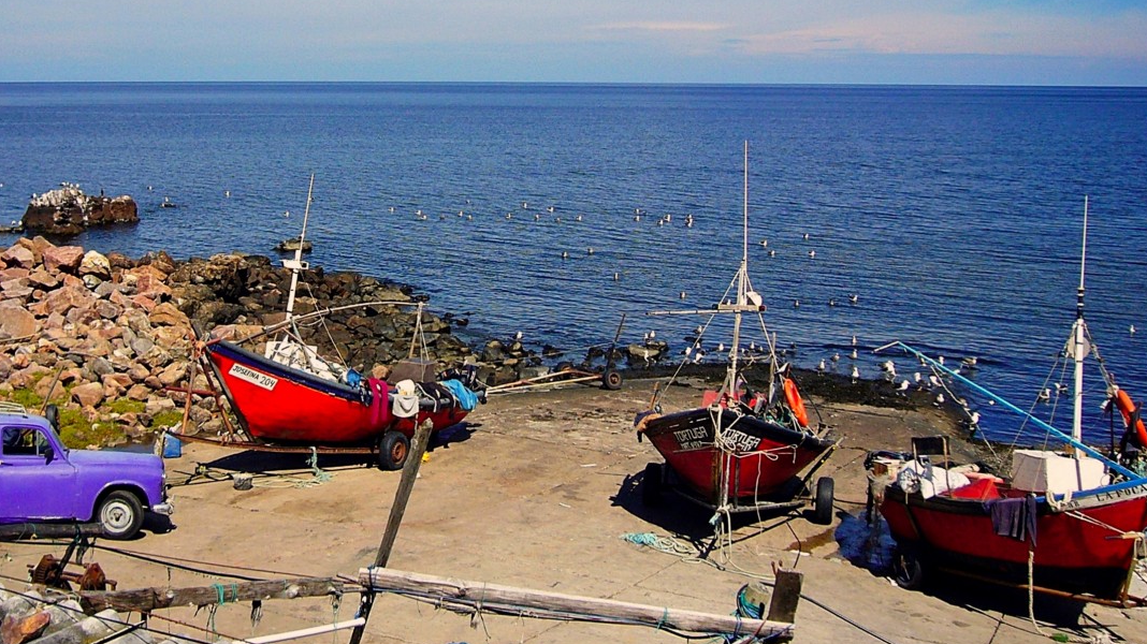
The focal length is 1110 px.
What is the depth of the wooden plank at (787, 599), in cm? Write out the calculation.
Edge pixels: (790, 569), (780, 622)
Actual size: about 40.4 cm
Size in the image = sqrt((790 - 780)^2 + (622 - 569)^2) = 54 px
Depth = focal length * actual size / size in the image = 1110 * 40.4 / 54 = 830.4 cm
